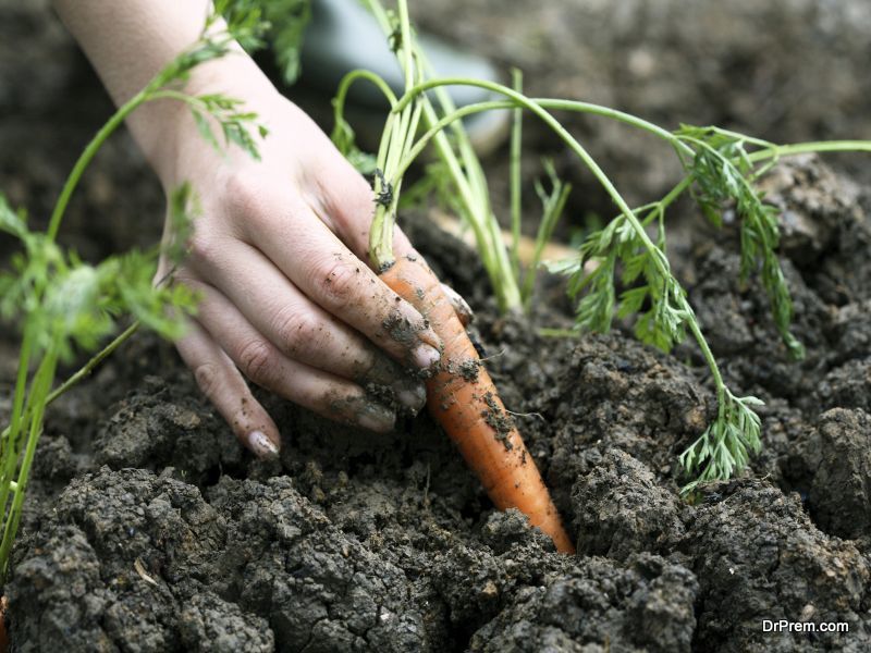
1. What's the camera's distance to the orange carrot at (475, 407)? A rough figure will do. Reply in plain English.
Around 50 cm.
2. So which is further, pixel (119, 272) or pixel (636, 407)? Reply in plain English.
Pixel (636, 407) is further away.
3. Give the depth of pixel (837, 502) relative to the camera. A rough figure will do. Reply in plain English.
About 47 cm from the camera.
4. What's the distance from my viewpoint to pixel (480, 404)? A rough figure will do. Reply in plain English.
Looks like 50 cm.
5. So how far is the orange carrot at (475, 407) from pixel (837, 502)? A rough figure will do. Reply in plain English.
Best guess: 12 cm.
